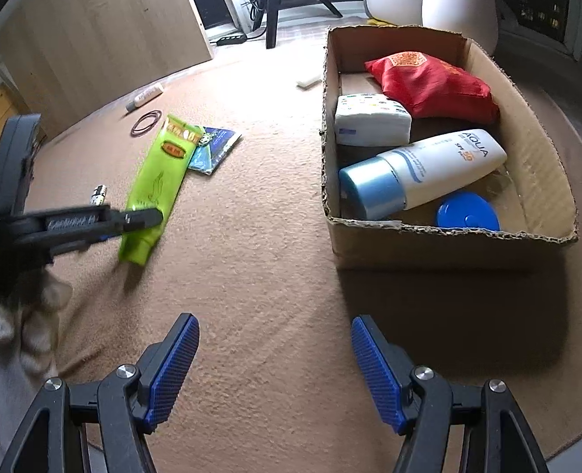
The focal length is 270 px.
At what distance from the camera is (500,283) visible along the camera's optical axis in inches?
5.93

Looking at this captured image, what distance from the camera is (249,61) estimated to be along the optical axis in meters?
0.366

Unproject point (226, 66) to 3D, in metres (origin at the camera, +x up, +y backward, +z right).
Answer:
(0.284, -0.376, -0.102)

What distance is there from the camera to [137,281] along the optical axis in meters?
0.215

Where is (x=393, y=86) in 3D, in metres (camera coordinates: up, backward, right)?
(0.130, -0.197, 0.090)

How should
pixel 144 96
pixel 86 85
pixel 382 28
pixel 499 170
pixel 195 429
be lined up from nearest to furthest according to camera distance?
pixel 195 429 < pixel 499 170 < pixel 382 28 < pixel 144 96 < pixel 86 85

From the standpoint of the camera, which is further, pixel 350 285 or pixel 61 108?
pixel 61 108

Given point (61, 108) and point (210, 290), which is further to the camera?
point (61, 108)

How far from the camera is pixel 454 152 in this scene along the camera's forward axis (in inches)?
6.45

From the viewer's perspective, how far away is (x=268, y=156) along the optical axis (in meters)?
0.249

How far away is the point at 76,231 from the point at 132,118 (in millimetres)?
349

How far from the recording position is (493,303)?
5.76 inches

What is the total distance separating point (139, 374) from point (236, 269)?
0.134 m

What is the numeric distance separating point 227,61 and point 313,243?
1.266ft

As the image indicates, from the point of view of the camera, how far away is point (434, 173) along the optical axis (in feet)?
0.528

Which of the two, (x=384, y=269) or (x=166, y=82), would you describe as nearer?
(x=384, y=269)

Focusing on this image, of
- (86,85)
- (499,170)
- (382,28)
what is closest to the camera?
(499,170)

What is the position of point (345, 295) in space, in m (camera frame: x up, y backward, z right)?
(-0.039, -0.175, 0.036)

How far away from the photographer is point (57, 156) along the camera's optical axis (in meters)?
0.428

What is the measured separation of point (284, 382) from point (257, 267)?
84 millimetres

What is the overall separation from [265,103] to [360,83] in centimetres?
11.3

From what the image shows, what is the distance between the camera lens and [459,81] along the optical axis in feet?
0.579

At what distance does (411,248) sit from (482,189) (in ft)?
0.371
